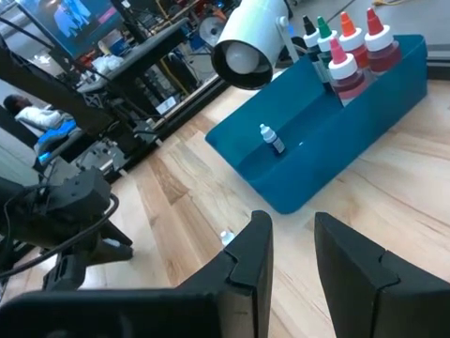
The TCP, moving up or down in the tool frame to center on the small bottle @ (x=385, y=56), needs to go 6 centimetres up.
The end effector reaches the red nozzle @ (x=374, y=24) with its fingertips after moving 10 centimetres right, 9 centimetres up and 25 centimetres forward.
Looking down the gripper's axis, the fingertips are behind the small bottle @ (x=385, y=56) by 25 centimetres.
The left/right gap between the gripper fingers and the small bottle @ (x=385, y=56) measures 12 centimetres right.
